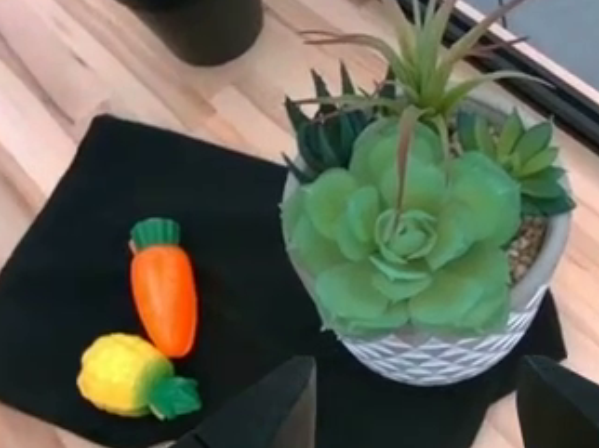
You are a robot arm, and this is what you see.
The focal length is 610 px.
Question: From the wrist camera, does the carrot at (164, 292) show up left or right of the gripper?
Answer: left

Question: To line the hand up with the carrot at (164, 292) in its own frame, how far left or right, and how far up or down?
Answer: 14.1 cm to the left; 8.7 cm down

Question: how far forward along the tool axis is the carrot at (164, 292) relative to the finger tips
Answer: 25.9 cm

